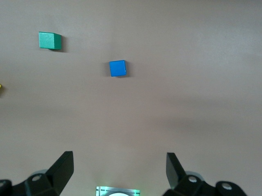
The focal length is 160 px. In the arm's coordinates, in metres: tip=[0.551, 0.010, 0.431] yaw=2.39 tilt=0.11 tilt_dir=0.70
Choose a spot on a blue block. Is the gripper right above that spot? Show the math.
Blue block: pixel (118, 68)
Going straight down, the gripper lands at: (129, 88)
Offset right in the image ≈ -0.035 m
Offset up in the image ≈ 0.075 m
Image right, in the arm's axes = (cos(yaw), sin(yaw)) = (cos(2.39), sin(2.39)) = (-0.731, 0.683)
Image up, in the arm's axes = (-sin(yaw), cos(yaw)) = (-0.683, -0.731)
Move = offset right × image right + offset up × image up = -0.035 × (-0.731, 0.683) + 0.075 × (-0.683, -0.731) = (-0.026, -0.079) m
Goal = tip + move = (0.551, 0.010) + (-0.026, -0.079) = (0.525, -0.069) m
Distance to move = √((-0.026)² + (-0.079)²) = 0.083 m
Lined up (within 0.02 m)? 0.083 ≥ 0.02, so no
